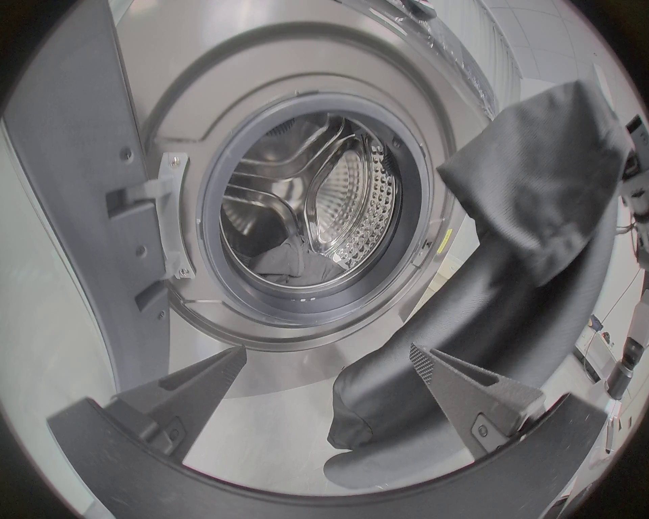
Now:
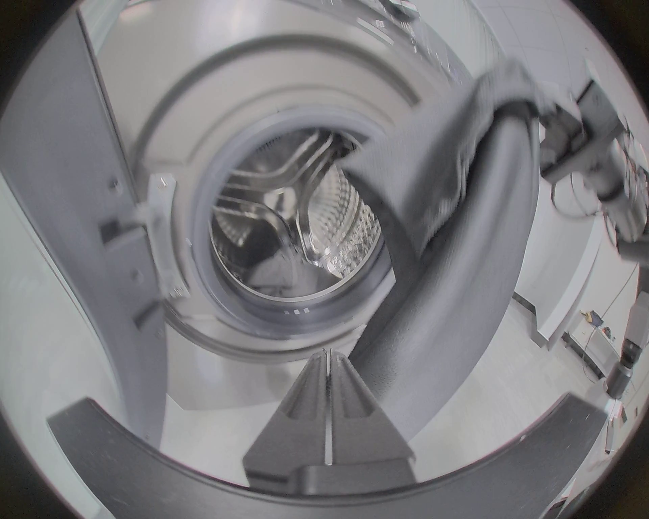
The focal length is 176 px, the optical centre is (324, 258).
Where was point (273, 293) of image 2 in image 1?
[279, 281]
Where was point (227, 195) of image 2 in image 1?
[234, 184]
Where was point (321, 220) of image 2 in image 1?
[328, 211]
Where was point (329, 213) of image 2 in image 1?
[335, 204]
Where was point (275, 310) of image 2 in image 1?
[282, 297]
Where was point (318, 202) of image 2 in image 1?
[325, 193]
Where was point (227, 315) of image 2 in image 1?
[234, 299]
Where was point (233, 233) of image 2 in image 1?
[238, 222]
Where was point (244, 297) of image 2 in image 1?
[251, 283]
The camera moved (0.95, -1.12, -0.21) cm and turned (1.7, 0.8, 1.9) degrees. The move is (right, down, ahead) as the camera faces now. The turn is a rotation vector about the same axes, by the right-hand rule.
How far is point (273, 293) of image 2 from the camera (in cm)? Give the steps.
In image 1: (279, 281)
Lens distortion: small
With the camera's turn undone = (279, 281) rotated by (-1.7, -0.8, -1.9) degrees = (277, 288)
Shift in y = 288 - 293 = -5 px, too small to triangulate
Estimated depth: about 39.0 cm
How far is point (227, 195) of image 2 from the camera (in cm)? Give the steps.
In image 1: (234, 184)
Lens distortion: too large to triangulate
Estimated depth: about 39.5 cm
